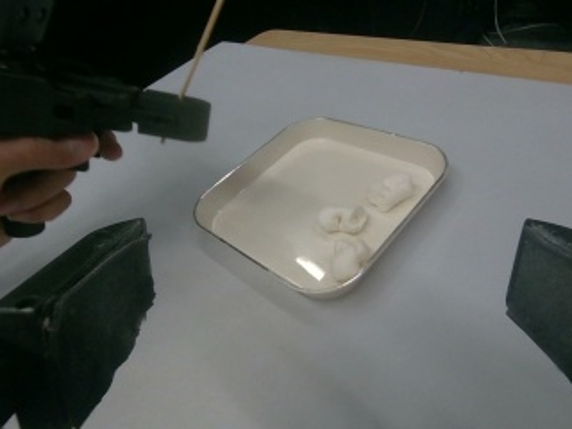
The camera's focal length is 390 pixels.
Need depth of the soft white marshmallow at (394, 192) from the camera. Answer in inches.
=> The soft white marshmallow at (394, 192) is at a depth of 10.5 inches.
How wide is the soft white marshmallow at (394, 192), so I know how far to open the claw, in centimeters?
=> Width-wise, the soft white marshmallow at (394, 192) comes in at 2.0 centimeters.
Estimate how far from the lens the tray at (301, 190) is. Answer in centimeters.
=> The tray at (301, 190) appears at a camera distance of 31.0 centimeters.
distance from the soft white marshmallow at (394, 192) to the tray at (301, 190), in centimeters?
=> Measured in 3D, the distance from the soft white marshmallow at (394, 192) to the tray at (301, 190) is 7.6 centimeters.
